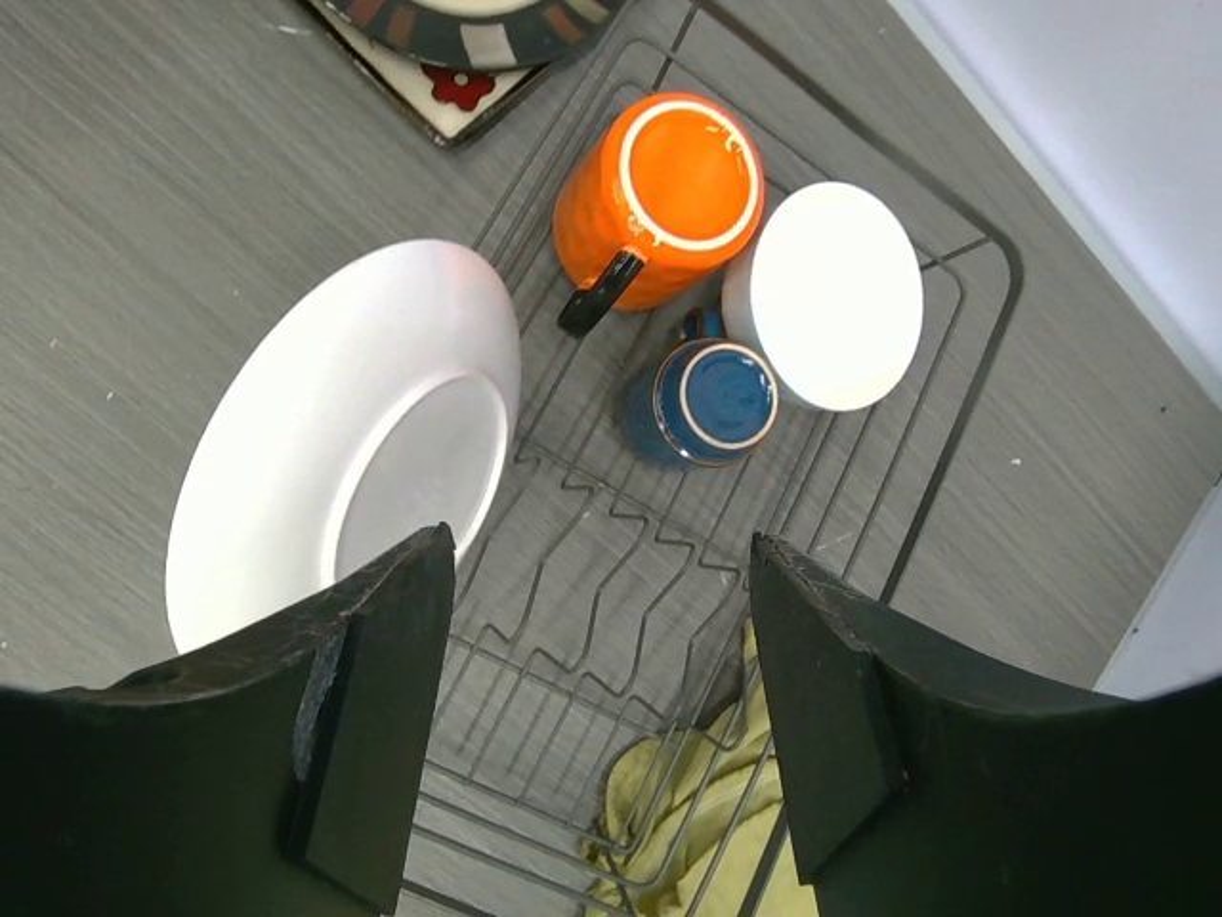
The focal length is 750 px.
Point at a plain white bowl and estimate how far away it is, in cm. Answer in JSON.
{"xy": [363, 428], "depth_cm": 24.9}
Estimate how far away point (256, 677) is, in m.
0.07
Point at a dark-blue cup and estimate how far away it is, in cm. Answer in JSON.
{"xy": [701, 405], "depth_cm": 34.6}
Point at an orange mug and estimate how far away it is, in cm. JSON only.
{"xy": [663, 201], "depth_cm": 33.8}
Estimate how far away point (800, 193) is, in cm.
37.3
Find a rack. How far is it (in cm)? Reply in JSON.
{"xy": [596, 631], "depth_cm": 42.7}
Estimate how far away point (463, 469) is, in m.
0.32
